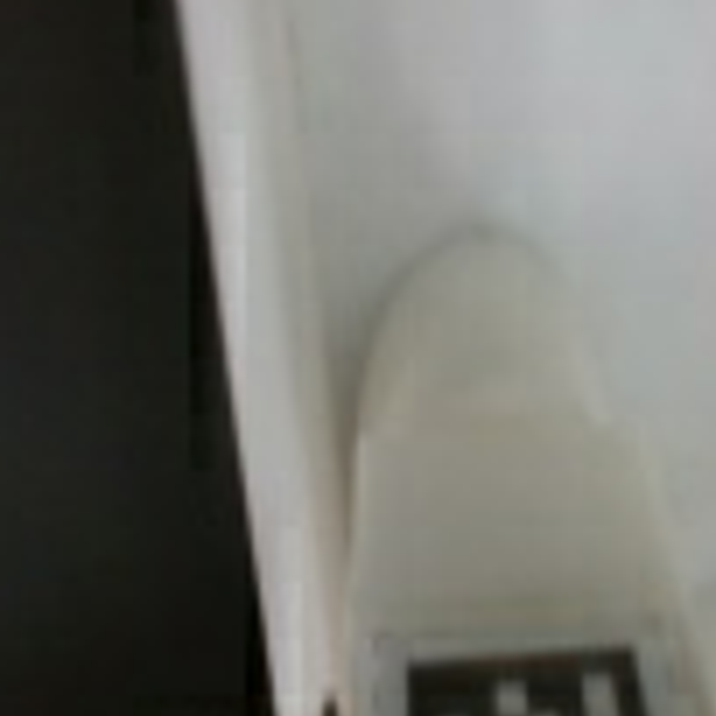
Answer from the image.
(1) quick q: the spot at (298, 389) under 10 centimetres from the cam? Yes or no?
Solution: no
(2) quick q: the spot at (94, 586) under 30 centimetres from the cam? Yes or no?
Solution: yes
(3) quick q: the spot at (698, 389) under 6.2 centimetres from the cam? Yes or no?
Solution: no
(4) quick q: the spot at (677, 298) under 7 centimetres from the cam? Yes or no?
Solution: no
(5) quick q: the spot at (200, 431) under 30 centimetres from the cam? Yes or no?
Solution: yes
